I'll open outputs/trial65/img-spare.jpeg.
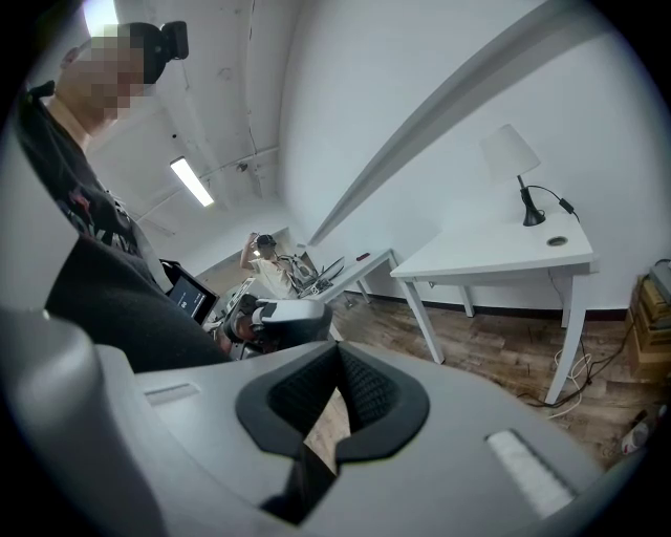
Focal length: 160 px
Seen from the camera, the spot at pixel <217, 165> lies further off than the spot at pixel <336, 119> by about 32.9 in.
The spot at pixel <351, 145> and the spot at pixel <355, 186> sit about 16.0 in from each other.
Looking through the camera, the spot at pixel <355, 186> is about 56.7 in away.
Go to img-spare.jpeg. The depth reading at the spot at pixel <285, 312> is 6.6 in.
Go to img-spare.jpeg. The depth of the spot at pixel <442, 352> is 36.1 in.
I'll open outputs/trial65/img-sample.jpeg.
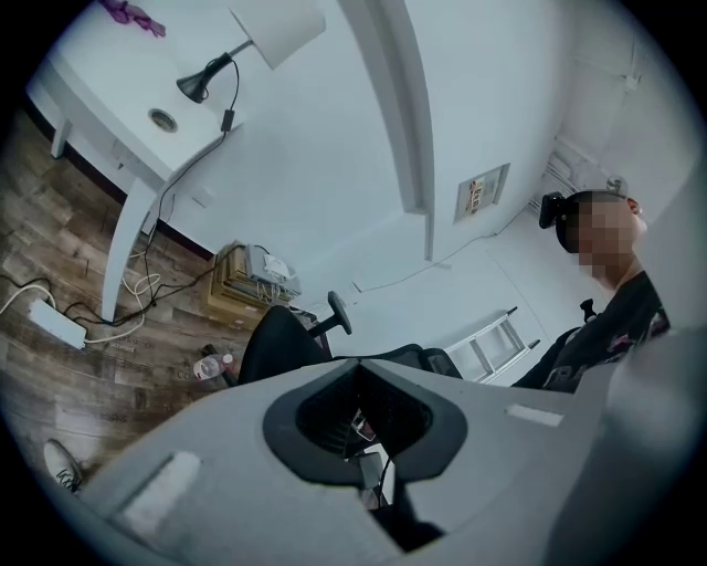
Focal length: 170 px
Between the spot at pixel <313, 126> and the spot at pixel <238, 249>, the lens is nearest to the spot at pixel <313, 126>.
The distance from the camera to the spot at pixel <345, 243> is 46.4 in.
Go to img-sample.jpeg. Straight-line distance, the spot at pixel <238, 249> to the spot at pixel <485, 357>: 71.3 in.
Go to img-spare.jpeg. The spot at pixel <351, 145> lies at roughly 42.9 in from the camera.
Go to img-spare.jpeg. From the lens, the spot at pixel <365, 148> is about 39.7 in away.
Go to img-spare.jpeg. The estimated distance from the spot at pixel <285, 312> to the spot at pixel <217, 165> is 118.2 in.
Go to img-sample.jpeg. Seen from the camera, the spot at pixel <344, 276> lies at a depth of 56.2 in.
